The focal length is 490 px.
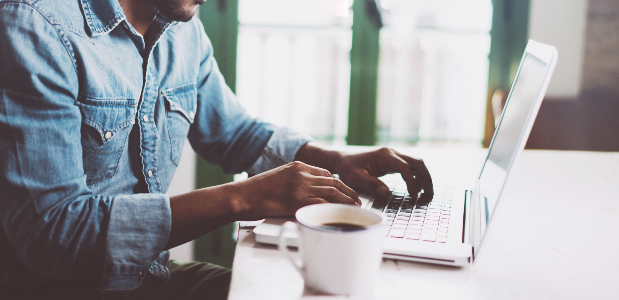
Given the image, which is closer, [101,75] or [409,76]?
[101,75]

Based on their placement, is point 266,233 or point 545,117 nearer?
point 266,233

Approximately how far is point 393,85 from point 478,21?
451 mm

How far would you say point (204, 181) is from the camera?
2.04 meters

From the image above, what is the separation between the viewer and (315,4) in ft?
6.78

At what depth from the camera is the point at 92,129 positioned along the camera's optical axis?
748 mm

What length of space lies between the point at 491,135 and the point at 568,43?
0.48 metres

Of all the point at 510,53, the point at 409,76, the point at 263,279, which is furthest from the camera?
the point at 409,76

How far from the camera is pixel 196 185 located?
2.05 meters

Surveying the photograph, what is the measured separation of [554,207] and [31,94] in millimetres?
831

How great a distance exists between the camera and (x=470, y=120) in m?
2.42

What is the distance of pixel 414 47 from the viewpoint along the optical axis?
239 centimetres

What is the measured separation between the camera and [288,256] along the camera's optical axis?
48 centimetres

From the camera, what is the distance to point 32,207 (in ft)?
1.98

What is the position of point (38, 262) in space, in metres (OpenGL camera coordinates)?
(-0.35, -0.14, -0.62)

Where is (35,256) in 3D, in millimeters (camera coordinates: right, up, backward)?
(-350, -136, -618)

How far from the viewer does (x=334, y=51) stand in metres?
2.30

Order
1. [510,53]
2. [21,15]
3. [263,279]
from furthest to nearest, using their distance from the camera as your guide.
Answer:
[510,53]
[21,15]
[263,279]

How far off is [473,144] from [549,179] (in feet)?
4.55

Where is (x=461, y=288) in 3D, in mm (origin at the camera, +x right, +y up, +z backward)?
(162, -146, -514)

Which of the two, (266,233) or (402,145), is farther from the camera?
(402,145)

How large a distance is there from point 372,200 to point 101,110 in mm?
456

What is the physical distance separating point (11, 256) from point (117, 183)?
7.6 inches
